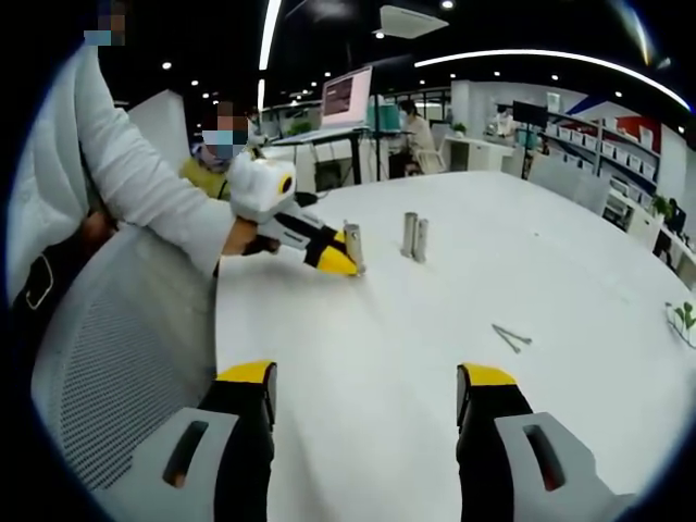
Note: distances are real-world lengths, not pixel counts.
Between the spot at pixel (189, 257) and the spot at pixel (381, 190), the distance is 0.51 metres.
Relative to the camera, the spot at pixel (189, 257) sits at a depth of 0.25 metres.
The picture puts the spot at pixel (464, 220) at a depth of 0.44 metres.
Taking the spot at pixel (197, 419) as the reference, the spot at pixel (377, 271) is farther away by 0.24 metres.
